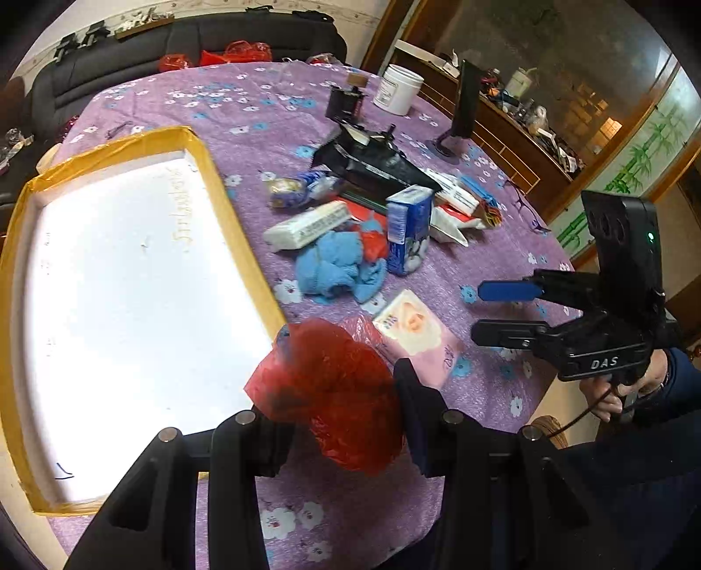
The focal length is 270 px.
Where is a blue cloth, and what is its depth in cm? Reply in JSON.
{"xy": [329, 268], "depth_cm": 19.6}
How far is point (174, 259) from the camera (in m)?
0.19
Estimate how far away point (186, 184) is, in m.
0.23
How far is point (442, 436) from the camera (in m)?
0.07
